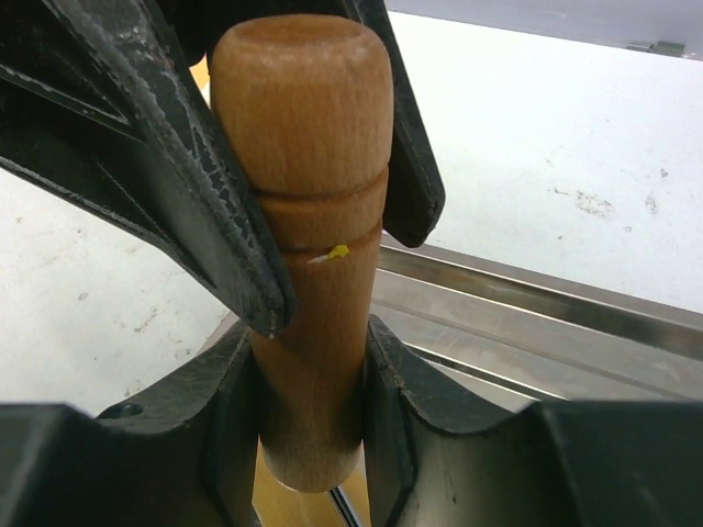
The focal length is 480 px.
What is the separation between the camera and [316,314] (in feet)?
0.292

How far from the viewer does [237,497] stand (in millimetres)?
98

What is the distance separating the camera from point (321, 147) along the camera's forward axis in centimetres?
6.7

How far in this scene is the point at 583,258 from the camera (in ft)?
0.919

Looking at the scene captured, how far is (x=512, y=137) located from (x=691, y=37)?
0.219 metres

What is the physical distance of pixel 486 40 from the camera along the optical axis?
48.0 cm

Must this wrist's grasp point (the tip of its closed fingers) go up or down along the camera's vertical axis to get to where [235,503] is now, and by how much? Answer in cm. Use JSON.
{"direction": "down", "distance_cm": 3.1}

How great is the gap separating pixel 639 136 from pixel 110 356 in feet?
1.260

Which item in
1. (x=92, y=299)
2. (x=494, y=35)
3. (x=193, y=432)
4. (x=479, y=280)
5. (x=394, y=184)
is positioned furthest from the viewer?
(x=494, y=35)

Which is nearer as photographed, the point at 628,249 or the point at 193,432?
the point at 193,432

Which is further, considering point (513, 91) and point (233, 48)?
point (513, 91)

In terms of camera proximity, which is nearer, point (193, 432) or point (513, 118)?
point (193, 432)

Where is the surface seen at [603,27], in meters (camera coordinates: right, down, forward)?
(0.243, -0.228, 0.472)

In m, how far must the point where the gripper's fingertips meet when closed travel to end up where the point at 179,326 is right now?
0.166

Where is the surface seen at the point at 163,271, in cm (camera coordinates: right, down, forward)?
(-12.9, 0.6, 31.9)

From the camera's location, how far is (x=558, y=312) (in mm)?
257

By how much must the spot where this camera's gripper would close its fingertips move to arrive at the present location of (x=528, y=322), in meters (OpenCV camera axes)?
(0.105, 0.013, 0.106)

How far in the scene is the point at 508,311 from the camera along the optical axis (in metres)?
0.262

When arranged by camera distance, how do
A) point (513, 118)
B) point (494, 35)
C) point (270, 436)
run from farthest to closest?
point (494, 35)
point (513, 118)
point (270, 436)

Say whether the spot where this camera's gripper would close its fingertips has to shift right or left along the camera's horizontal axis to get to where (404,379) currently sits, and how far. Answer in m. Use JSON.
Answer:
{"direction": "right", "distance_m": 0.022}

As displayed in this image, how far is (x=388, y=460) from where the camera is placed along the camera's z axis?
3.84 inches

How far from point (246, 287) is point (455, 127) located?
348mm

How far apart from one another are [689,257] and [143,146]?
29.7 cm

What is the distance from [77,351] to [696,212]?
1.257 ft

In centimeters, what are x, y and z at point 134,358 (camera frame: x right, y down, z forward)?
(-12.8, 5.6, 27.3)

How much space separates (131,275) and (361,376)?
0.262m

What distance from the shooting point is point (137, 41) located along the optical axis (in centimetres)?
5.9
